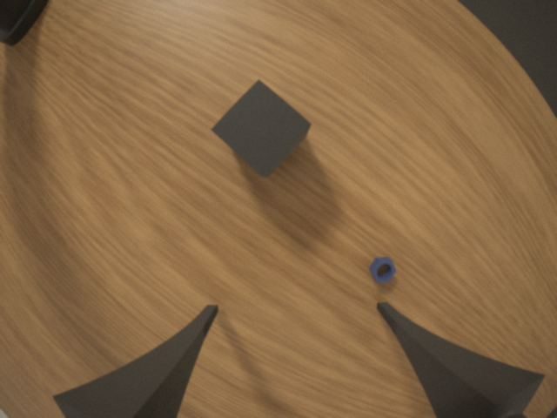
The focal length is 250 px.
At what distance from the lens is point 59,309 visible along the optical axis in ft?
0.489

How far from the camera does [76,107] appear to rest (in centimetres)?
13.1

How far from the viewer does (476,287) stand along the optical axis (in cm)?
13.4

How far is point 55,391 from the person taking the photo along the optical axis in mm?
167

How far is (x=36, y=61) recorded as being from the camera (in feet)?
0.416

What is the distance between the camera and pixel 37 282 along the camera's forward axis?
0.148 metres

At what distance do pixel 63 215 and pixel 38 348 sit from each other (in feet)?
0.603

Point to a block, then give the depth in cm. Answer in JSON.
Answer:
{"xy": [262, 129], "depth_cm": 10.0}

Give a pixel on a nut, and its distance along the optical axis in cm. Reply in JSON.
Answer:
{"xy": [387, 273], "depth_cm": 13.2}

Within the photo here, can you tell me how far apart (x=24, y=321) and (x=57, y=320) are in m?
0.079

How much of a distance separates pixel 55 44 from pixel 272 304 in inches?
10.73

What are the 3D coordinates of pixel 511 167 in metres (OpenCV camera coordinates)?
(0.163, -0.029, 0.124)

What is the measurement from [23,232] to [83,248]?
0.289 feet

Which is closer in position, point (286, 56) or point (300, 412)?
point (286, 56)

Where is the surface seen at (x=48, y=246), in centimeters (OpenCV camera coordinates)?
(-18.4, 3.0, 14.3)

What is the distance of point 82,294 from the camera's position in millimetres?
145

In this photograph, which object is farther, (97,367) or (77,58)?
(97,367)

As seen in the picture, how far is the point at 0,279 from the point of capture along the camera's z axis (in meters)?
0.153

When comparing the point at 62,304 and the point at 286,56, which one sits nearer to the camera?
the point at 286,56
